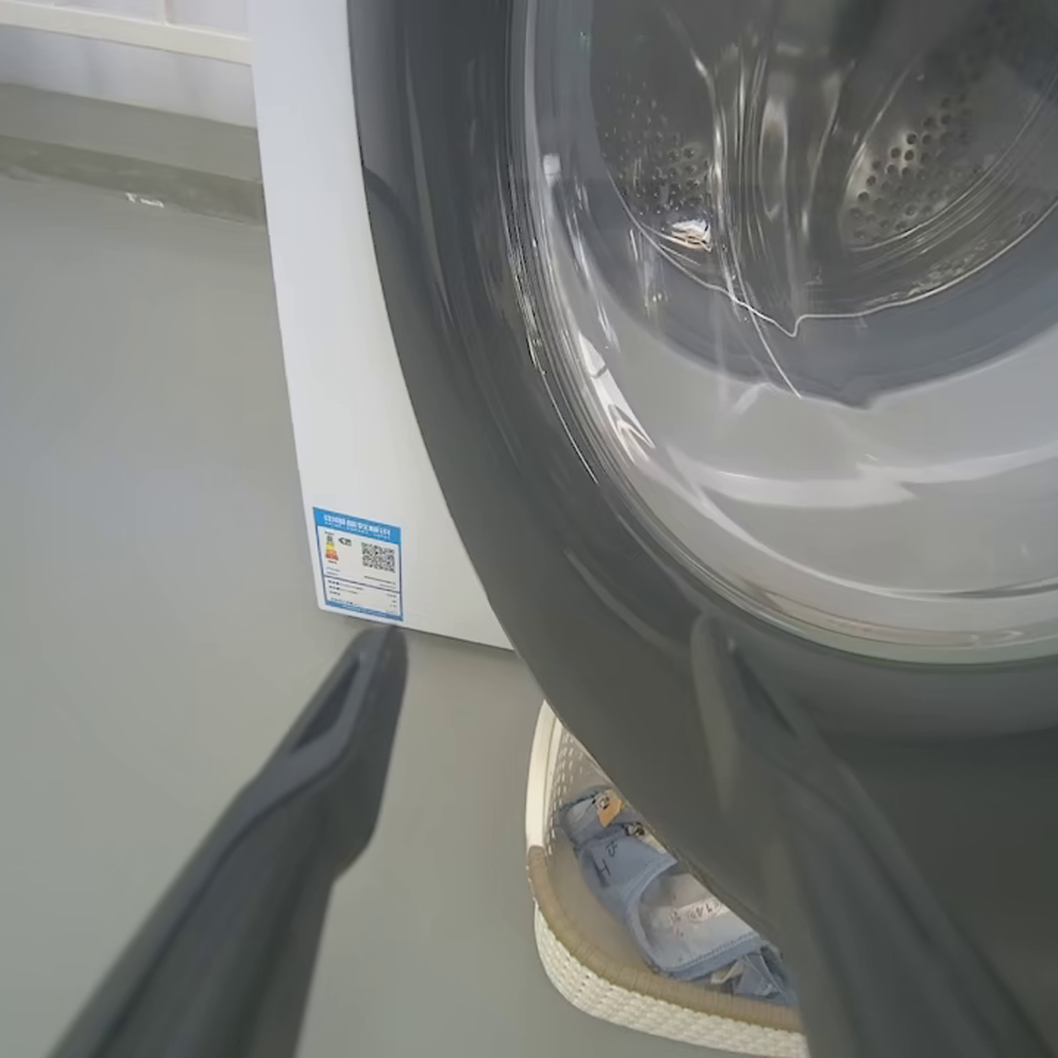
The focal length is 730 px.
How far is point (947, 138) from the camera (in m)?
0.356
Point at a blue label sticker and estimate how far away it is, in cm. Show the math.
Position in the image: (359, 545)
Opposite edges: (320, 565), (401, 562)
Span in pixels = √((401 − 320)² + (565 − 562)²) = 81 px
Actual span ≈ 6.2 cm
Depth = focal length × actual span / span in pixels = 730 × 6.2 / 81 = 55.9 cm
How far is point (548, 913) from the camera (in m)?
0.338
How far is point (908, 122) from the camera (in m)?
0.356
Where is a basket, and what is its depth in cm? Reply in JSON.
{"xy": [601, 974], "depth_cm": 32.6}
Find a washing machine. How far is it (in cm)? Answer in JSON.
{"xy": [920, 332], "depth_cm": 40.1}
